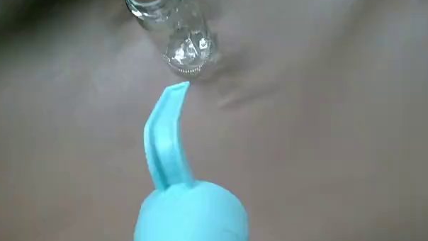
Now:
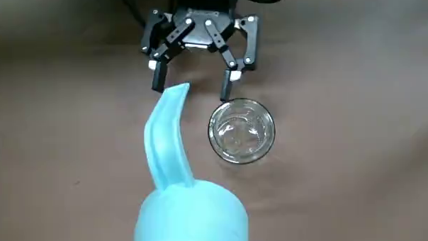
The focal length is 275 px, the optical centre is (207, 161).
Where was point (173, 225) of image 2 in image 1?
moved
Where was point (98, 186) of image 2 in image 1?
[74, 133]
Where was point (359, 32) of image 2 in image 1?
out of view
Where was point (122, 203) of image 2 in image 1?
[98, 141]
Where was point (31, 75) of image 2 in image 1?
out of view
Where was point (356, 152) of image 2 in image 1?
[305, 17]
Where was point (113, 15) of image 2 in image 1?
out of view
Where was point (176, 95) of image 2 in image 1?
moved
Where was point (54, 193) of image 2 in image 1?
[36, 153]
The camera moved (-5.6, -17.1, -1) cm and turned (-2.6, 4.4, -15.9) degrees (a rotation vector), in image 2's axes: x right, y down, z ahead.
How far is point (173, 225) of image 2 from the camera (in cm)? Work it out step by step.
Same point in image 1: it moved, so can't triangulate
Depth by eye ≈ 12.9 cm
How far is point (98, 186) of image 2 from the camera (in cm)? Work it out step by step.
Same point in image 1: (74, 133)
Lens distortion: small
Without the rotation = (74, 133) rotated by (2.6, -4.4, 15.9) degrees = (61, 79)
Parallax in y = 79 − 186 = -107 px
Pixels from centre = 79 − 161 = -82 px
Depth = (focal length × move down − pixels from centre × move ahead) / parallax = (275 × (-17.1) − (-82) × (-1)) / (-107) = (-4702.5 − 82) / (-107) = -4784.5 / (-107) = 44.7 cm
